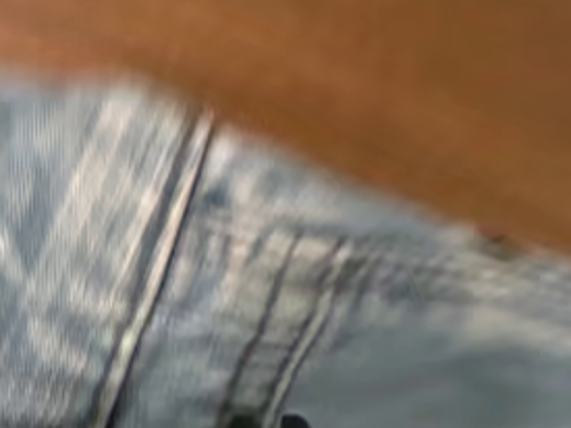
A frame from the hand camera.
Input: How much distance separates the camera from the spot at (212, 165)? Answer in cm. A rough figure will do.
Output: Depth: 18 centimetres.
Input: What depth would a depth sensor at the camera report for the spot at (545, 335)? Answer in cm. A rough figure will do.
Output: Around 20 centimetres.
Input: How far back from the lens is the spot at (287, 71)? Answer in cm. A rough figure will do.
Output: I'd say 19 centimetres.
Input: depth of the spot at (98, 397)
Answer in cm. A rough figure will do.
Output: About 16 centimetres.
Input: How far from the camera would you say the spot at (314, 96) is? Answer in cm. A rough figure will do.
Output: About 19 centimetres.
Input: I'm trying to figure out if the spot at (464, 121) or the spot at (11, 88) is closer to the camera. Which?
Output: The spot at (11, 88) is in front.
